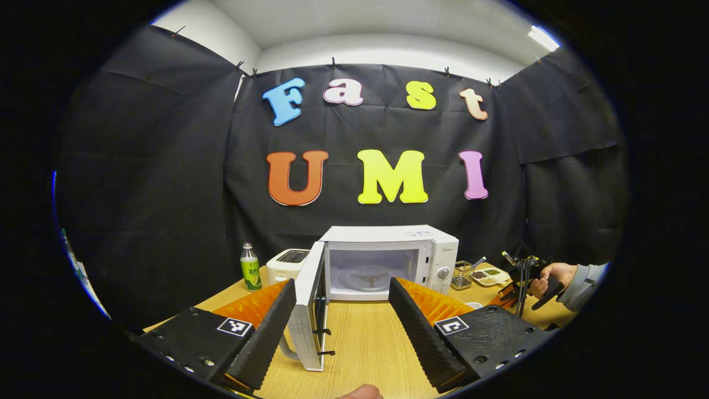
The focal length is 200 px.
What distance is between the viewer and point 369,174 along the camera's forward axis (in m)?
0.903

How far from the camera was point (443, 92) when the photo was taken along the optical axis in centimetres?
92.2

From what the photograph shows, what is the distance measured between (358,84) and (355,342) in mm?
1285

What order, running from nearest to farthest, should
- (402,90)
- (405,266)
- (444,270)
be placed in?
1. (444,270)
2. (405,266)
3. (402,90)

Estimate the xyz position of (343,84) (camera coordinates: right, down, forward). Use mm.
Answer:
(-58, -765, 935)

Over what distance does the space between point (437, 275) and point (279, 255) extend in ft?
1.585

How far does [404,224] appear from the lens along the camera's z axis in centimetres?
88.7

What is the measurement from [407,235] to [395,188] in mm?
391

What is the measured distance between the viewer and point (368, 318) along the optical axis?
1.369 feet

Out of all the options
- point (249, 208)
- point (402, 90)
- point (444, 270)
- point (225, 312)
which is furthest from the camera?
point (402, 90)

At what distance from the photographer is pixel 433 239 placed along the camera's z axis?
0.492m

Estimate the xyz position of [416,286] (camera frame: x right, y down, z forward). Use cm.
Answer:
(4.8, 7.5, 12.7)

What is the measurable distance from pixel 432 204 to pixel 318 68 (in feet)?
3.738

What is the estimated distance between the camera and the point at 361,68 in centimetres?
93.7

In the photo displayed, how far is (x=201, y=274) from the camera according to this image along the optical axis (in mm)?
594

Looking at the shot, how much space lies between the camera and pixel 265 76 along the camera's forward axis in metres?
0.889

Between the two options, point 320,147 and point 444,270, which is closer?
point 444,270

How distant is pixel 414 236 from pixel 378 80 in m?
1.016

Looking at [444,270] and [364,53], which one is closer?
[444,270]

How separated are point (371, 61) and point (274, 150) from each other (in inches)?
37.01

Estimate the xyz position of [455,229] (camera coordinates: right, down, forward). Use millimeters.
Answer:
(519, 176, 881)

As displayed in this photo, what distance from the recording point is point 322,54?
958 mm

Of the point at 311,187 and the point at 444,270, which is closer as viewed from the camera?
the point at 444,270
